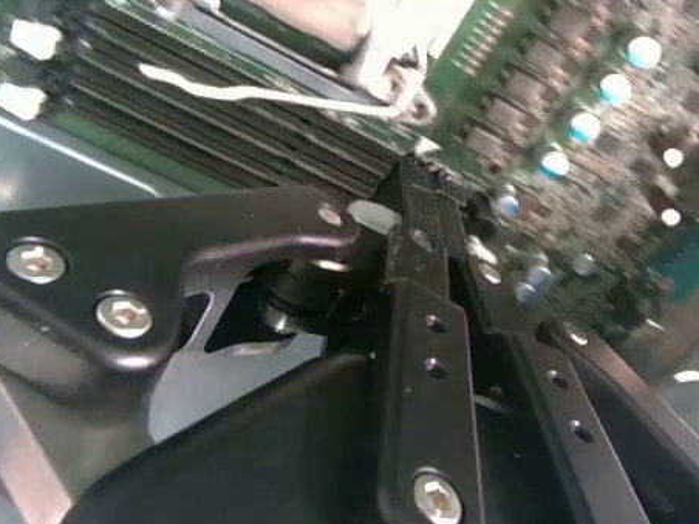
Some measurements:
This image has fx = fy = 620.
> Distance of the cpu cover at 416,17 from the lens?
About 16.8 cm
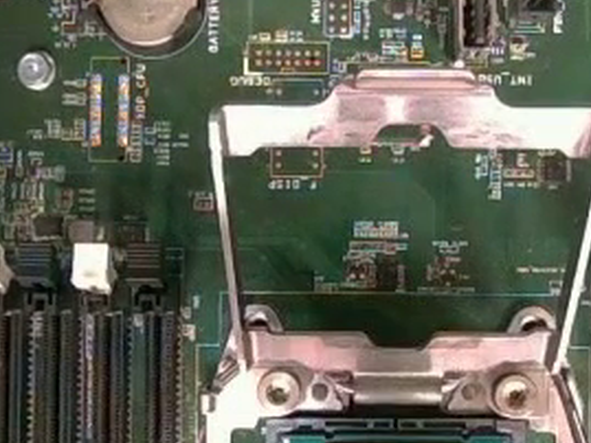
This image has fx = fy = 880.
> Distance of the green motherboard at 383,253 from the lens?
About 17.7 cm
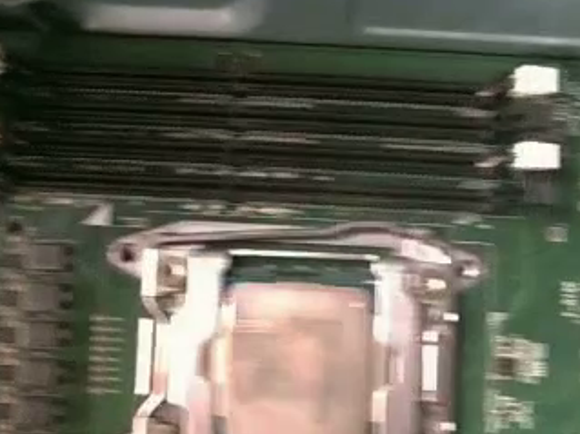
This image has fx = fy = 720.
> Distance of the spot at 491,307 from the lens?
About 20.5 cm
